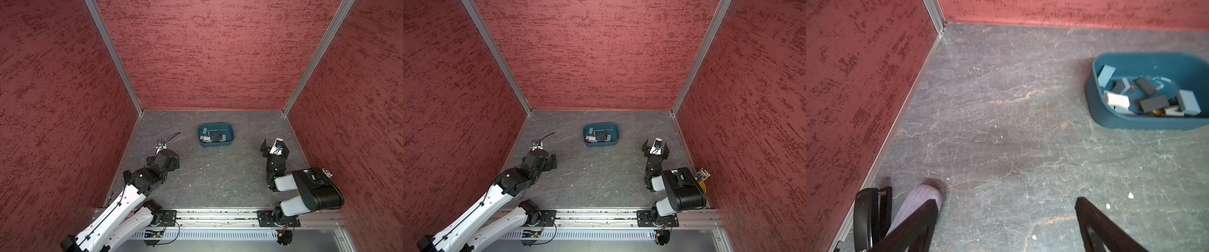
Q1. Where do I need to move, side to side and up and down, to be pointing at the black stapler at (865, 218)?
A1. 226 millimeters left, then 138 millimeters down.

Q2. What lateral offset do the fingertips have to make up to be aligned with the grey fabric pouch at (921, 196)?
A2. 146 millimeters left.

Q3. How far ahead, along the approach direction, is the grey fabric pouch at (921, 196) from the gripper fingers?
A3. 104 millimeters.

